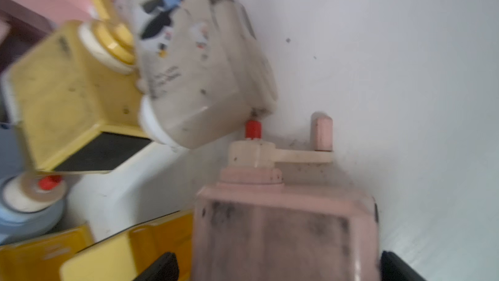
Question: How far away from the viewer does the yellow sharpener located at x=69, y=97 sit? Round it. Spell it out.
Answer: Five inches.

Question: I'm aiming for the cream sharpener located at x=190, y=74: left or right from here?
Answer: Left.

Question: I need to point straight at the yellow sharpener located at x=69, y=97. How much left/right, how much up/down? Round it. Spell it out.
Answer: Left by five inches, up by two inches.

